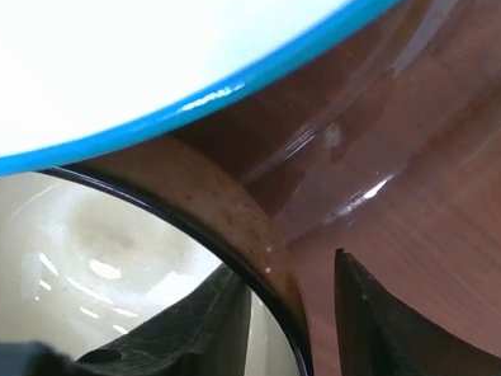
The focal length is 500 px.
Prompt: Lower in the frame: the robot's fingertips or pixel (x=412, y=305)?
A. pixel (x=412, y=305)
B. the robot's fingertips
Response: A

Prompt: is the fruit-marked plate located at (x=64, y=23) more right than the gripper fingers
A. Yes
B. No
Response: B

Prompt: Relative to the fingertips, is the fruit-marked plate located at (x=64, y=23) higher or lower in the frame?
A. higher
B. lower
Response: A

